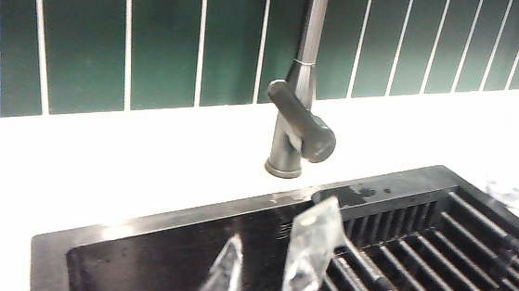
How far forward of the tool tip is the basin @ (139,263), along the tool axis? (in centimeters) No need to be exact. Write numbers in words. Twenty centimetres.
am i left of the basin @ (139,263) Nope.
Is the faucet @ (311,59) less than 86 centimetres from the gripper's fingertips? Yep.
